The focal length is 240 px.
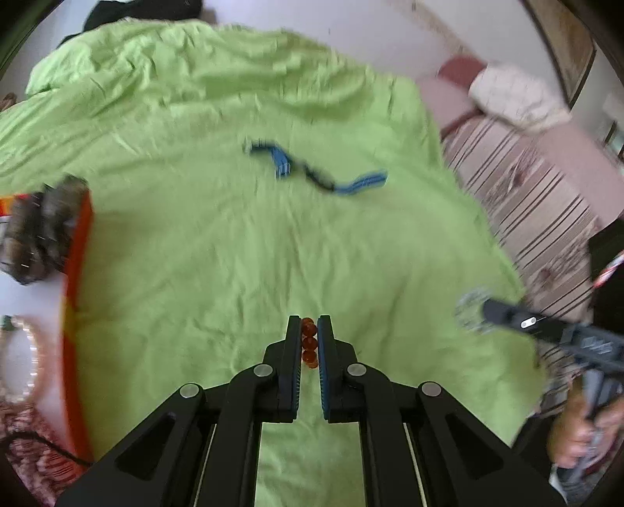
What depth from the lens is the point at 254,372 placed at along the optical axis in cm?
7.9

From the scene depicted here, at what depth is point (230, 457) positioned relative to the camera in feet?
0.139

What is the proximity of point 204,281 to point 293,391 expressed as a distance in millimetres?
134

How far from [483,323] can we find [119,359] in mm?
255

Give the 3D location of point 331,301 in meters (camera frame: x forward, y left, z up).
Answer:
(0.220, -0.020, -0.038)

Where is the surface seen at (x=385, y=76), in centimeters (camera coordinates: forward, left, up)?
(47.2, -19.8, 48.6)

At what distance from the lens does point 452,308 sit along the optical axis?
28.0 centimetres

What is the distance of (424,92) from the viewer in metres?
0.639

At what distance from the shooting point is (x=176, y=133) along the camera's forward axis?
0.269 meters

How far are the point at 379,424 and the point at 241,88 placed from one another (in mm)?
500

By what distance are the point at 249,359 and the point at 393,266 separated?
0.208 m

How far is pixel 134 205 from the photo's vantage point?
0.185m

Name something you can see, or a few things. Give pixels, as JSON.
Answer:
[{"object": "orange bead strand", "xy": [309, 343]}]

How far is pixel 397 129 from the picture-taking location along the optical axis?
459mm

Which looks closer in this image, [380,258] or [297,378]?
[297,378]

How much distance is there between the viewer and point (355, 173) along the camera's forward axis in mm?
399

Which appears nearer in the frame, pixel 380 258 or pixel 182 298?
pixel 182 298

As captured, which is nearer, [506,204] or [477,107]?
[506,204]
